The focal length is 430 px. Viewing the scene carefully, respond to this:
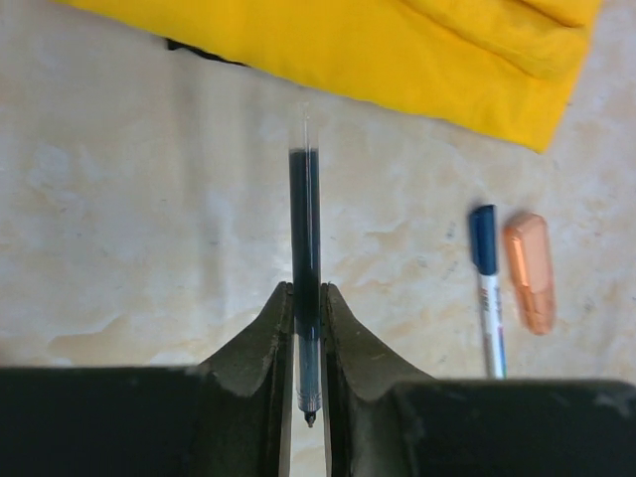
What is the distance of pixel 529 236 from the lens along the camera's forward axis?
0.26 meters

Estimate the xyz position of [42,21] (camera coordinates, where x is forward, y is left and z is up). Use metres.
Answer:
(0.149, 0.099, 0.078)

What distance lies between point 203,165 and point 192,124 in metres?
0.02

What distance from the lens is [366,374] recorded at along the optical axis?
7.4cm

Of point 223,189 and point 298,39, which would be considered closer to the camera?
point 298,39

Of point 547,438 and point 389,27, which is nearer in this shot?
point 547,438

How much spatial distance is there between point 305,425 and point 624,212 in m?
0.28

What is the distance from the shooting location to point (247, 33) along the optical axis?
0.15 m

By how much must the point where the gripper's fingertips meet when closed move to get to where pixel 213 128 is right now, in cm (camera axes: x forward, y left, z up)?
(3.3, 4.1, 6.6)

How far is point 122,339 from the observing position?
183 millimetres

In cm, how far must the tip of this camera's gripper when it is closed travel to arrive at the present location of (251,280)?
6.1

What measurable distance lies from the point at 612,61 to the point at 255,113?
0.24m

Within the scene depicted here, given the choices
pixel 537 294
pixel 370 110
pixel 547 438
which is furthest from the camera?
pixel 537 294

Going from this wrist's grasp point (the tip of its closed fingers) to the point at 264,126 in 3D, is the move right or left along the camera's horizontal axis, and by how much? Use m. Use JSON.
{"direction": "left", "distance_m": 0.020}

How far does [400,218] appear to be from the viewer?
23.3cm

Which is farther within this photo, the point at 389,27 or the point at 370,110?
the point at 370,110

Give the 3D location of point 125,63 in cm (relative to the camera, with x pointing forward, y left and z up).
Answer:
(16.3, 7.4, 6.8)

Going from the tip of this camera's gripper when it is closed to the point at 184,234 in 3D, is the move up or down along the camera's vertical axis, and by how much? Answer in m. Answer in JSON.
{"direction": "up", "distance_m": 0.021}

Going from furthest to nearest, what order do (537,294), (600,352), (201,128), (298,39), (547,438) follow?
(600,352) → (537,294) → (201,128) → (298,39) → (547,438)

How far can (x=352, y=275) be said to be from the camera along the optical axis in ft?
0.74

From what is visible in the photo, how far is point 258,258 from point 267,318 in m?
0.10

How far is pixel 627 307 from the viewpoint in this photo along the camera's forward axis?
13.53 inches

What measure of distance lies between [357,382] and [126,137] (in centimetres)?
14.4

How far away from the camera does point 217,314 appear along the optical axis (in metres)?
0.20

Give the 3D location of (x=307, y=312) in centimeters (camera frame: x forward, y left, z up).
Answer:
(14.3, 0.4, -2.5)

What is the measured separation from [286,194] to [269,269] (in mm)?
37

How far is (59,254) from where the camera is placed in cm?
16.6
